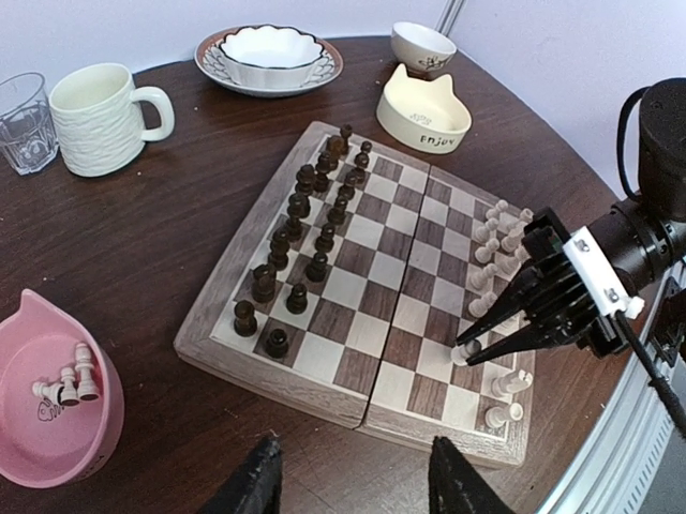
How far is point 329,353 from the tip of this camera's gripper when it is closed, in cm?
16.3

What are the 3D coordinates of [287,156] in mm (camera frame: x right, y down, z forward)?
(-66, -111, 348)

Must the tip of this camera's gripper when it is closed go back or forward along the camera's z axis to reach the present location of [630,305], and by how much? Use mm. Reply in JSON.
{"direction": "forward", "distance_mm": 37}

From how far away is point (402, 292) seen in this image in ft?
0.97

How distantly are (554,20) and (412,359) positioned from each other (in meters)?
0.74

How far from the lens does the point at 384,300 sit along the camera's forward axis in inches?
11.36

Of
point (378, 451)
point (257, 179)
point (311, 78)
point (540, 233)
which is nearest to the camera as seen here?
point (540, 233)

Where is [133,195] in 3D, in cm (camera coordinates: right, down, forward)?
(-21.7, -7.1, 30.8)

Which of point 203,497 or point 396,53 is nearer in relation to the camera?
point 203,497

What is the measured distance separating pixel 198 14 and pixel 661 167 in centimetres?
57.9

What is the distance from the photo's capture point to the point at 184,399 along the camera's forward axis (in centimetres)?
23.3

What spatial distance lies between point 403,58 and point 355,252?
0.42 meters

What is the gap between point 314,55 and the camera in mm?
434

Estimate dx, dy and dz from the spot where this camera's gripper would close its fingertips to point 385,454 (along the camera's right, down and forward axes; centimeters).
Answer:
(2.3, 8.9, 15.6)

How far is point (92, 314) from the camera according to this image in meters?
0.24

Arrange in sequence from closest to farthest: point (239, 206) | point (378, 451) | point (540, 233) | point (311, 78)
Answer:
point (540, 233) < point (378, 451) < point (239, 206) < point (311, 78)

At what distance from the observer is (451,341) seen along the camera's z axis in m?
0.28

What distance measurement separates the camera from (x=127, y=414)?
0.703 feet

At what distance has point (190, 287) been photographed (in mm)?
278

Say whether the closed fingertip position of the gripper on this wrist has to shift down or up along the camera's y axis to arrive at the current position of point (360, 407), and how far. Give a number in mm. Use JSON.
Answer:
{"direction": "down", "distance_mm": 45}

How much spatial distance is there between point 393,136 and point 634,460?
0.50 m

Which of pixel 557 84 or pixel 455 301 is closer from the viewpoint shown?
pixel 455 301

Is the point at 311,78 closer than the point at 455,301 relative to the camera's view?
No

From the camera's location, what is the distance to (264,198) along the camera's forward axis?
0.31 m

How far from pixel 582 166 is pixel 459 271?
0.46 meters

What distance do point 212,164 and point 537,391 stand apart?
40.3cm

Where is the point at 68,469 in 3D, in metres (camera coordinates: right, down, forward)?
(-0.196, 0.139, 0.168)
